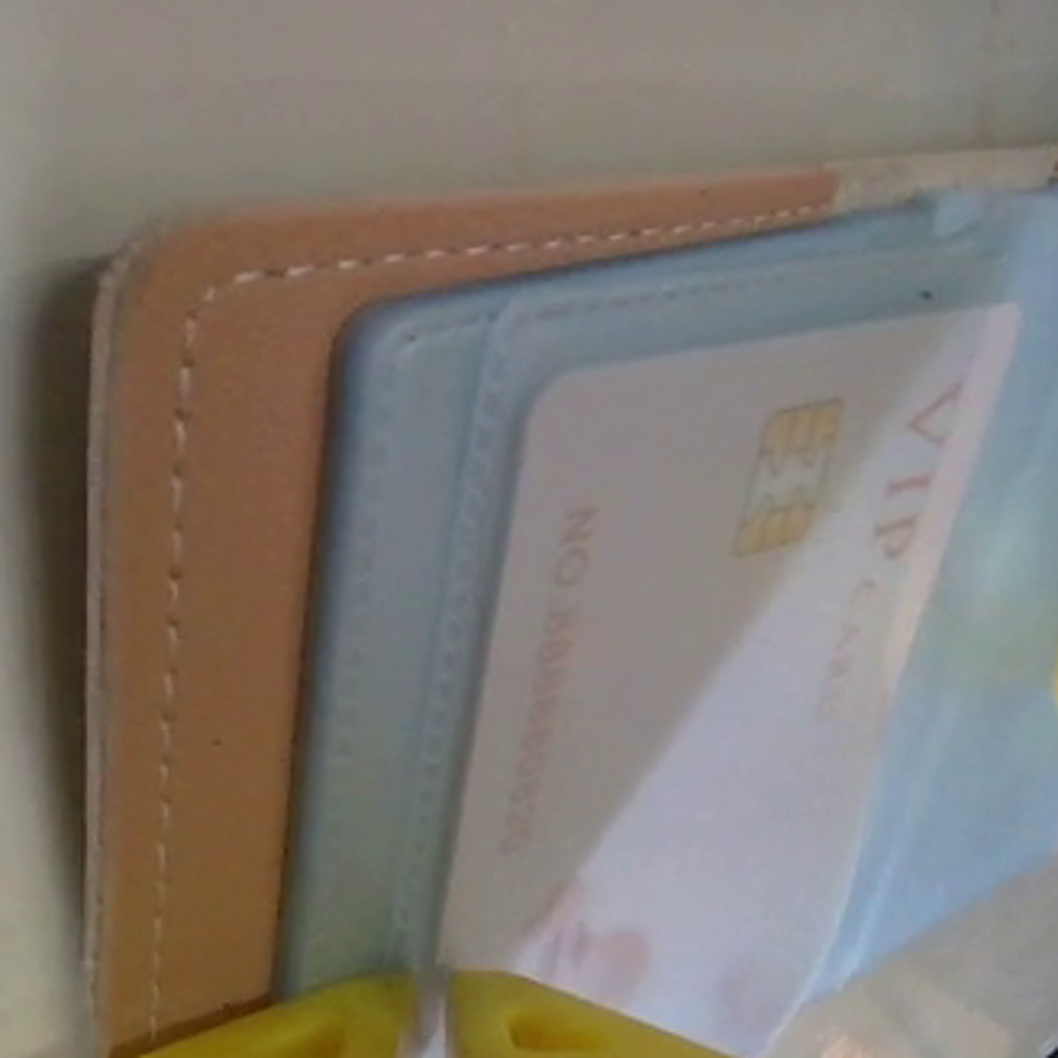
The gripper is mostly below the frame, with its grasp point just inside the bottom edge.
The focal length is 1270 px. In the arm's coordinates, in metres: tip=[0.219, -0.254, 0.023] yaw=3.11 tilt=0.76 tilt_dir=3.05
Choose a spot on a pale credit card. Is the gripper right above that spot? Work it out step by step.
Pale credit card: at (704, 662)
Where the gripper would land: (341, 970)
Gap right in the picture ≈ 0.036 m
Gap up in the picture ≈ 0.016 m
Picture right, in the arm's axes = (cos(yaw), sin(yaw)) = (cos(3.11), sin(3.11)) = (-1.000, 0.032)
Picture up, in the arm's axes = (-sin(yaw), cos(yaw)) = (-0.032, -1.000)
Move = gap right · picture right + gap up · picture up = 0.036 · (-1.000, 0.032) + 0.016 · (-0.032, -1.000) = (-0.037, -0.015) m
New position = tip + move = (0.219, -0.254) + (-0.037, -0.015) = (0.182, -0.269) m
Distance to move = √((-0.037)² + (-0.015)²) = 0.040 m
Lined up (within 0.02 m)? 0.040 ≥ 0.02, so no
